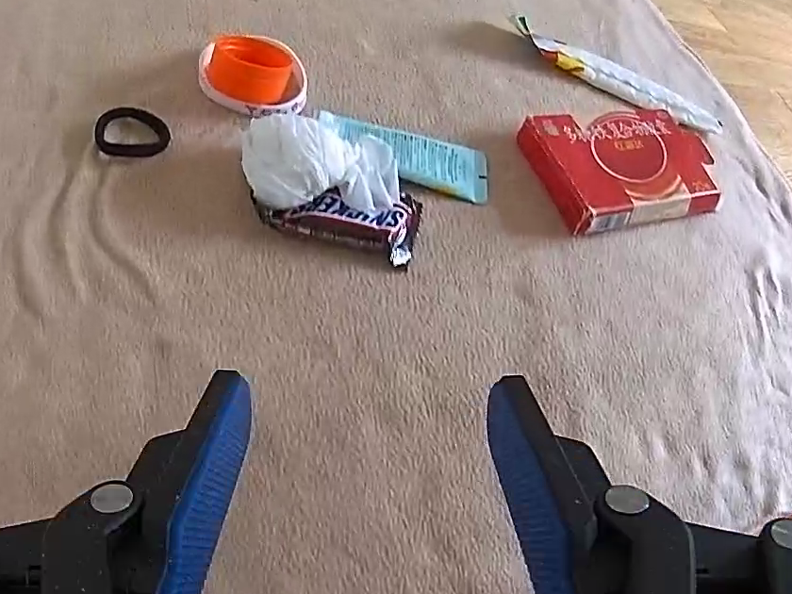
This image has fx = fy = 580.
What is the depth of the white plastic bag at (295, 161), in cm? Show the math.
Physical span ≈ 7.4 cm
Endpoints: (241, 159), (397, 167)
Span in the image = √((397 - 241)² + (167 - 159)²) = 156 px
Distance from the camera = focal length × physical span / span in the image = 580 × 7.4 / 156 = 27.5 cm
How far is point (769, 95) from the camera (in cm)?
110.8
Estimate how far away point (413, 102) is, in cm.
34.2
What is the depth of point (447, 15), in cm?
40.4
